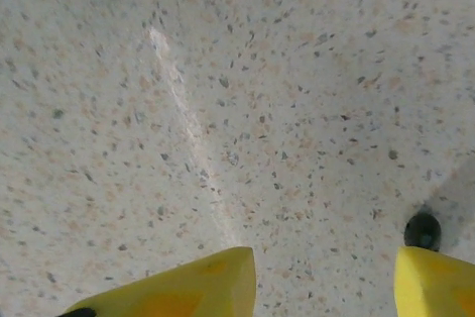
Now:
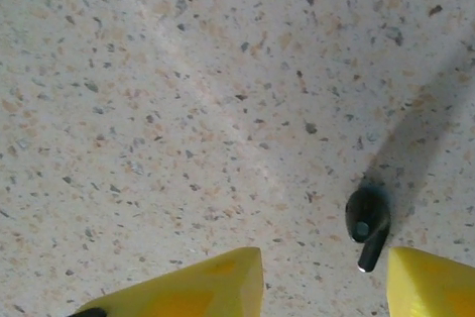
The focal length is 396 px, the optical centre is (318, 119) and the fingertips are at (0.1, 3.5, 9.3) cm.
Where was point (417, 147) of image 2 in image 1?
[472, 187]
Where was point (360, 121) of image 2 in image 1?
[433, 157]
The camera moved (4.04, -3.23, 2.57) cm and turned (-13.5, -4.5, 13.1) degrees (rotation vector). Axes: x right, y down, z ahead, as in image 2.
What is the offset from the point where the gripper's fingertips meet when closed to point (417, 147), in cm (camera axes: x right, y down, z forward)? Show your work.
Match in image 1: (472, 187)
Lens distortion: small
Corrected for the turn = (472, 187) rotated by (13.5, 4.5, -13.1) degrees = (510, 53)
Disparity in y = 53 - 147 = -94 px
Pixels from centre = 53 - 119 = -66 px
Depth = (focal length × move down - pixels from centre × move ahead) / disparity = (396 × (-3.23) - (-66) × 2.57) / (-94) = (-1279.08 - (-169.62)) / (-94) = -1109.46 / (-94) = 11.8 cm
Right of the camera = (x - centre x) × depth / focal length = (417 - 318) × 11.8 / 396 = 3.0 cm
Down from the camera = (y - centre y) × depth / focal length = (147 - 119) × 11.8 / 396 = 0.8 cm
From the fingertips = (right, down, depth) - fingertips = (3.0, 0.8, 11.8) - (0.1, 3.5, 9.3) = (2.9, -2.7, 2.5) cm
Would closing now pinch that exact spot? no
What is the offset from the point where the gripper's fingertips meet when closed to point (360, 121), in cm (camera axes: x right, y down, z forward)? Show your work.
Match in image 1: (433, 157)
Lens distortion: small
Corrected for the turn = (433, 157) rotated by (13.5, 4.5, -13.1) degrees = (464, 32)
Disparity in x = 464 - 360 = 104 px
Pixels from centre = 464 - 318 = 146 px
Depth = (focal length × move right - pixels from centre × move ahead) / disparity = (396 × 4.04 - 146 × 2.57) / 104 = (1599.84 - 375.22) / 104 = 1224.62 / 104 = 11.8 cm
Right of the camera = (x - centre x) × depth / focal length = (360 - 318) × 11.8 / 396 = 1.3 cm
Down from the camera = (y - centre y) × depth / focal length = (121 - 119) × 11.8 / 396 = 0.1 cm
From the fingertips = (right, down, depth) - fingertips = (1.3, 0.1, 11.8) - (0.1, 3.5, 9.3) = (1.2, -3.4, 2.5) cm
Would closing now pinch that exact spot? no
